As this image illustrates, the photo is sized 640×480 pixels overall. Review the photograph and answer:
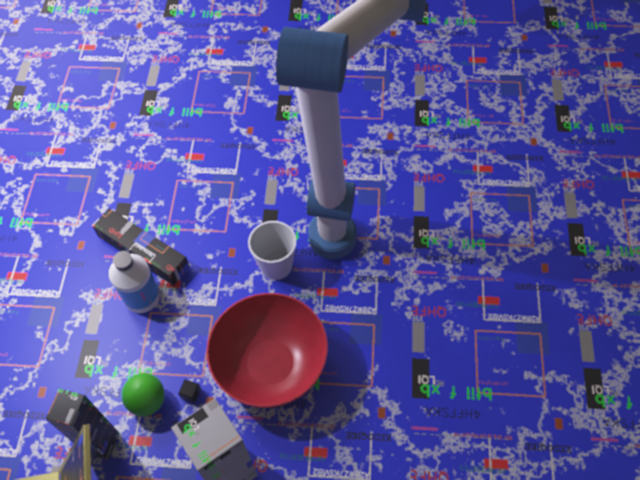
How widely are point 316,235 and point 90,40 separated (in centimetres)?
71.1

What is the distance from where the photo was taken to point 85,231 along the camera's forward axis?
1377 mm

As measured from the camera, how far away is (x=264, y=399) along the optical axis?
1.189 m

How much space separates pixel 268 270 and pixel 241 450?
1.160ft

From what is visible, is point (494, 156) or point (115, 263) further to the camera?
point (494, 156)

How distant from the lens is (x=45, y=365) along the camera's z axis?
124.8 centimetres

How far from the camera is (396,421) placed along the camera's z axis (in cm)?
118.4

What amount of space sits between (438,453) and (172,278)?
0.527m

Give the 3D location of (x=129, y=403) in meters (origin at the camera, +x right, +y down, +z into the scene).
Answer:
(-0.292, 0.251, 1.154)

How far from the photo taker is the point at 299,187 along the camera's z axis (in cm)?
141.3

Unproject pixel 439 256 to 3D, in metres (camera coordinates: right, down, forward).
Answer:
(0.211, 0.029, 1.331)

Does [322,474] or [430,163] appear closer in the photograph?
[322,474]

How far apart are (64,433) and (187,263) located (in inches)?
14.37

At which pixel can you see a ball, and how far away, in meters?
(142, 394), 1.151 meters

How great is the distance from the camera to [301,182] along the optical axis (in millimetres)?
1418

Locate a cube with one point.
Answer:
(189,391)

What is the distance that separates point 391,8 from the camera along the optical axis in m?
0.937

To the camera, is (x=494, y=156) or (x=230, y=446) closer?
(x=230, y=446)

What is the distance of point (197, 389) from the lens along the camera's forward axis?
1199 millimetres
